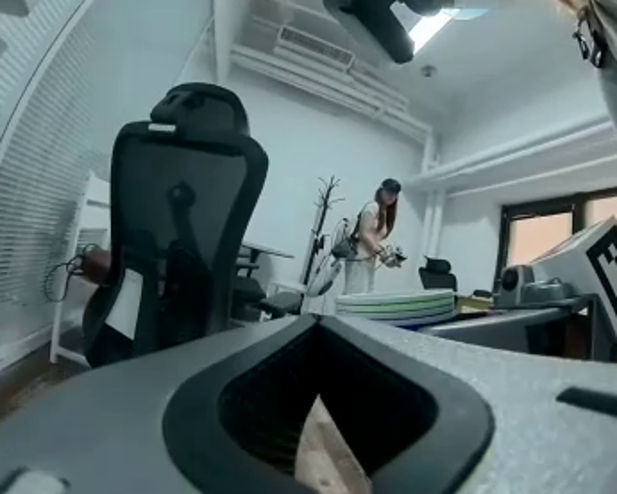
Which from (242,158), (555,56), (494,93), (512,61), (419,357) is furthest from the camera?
(494,93)

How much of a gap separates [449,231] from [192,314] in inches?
139.80

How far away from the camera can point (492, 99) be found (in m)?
2.654

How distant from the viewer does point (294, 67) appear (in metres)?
2.758

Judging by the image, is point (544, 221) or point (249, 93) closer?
point (544, 221)

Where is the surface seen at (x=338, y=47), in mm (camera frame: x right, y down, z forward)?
(335, -2244, 2524)

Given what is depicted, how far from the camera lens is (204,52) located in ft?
6.280

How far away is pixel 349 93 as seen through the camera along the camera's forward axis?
305.3cm

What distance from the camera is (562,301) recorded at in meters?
0.135

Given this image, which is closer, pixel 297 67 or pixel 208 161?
pixel 208 161

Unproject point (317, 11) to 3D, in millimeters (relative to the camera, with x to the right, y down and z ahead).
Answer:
(70, -2431, 2156)

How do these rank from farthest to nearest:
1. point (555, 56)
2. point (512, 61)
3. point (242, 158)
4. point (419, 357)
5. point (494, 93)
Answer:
1. point (494, 93)
2. point (512, 61)
3. point (555, 56)
4. point (242, 158)
5. point (419, 357)

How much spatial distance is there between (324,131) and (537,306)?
142.60 inches

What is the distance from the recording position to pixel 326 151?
340.9cm

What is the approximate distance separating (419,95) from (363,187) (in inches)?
65.08

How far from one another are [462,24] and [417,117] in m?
1.533

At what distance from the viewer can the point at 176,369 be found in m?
0.075

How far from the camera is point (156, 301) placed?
60.5cm

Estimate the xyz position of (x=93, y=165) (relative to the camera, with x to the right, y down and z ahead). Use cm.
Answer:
(-104.3, -33.9, 108.3)

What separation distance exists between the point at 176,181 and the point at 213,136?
16.1 centimetres

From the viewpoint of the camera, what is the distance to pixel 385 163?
370.6 centimetres

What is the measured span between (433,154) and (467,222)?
109.9 centimetres

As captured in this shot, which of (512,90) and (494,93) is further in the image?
(494,93)
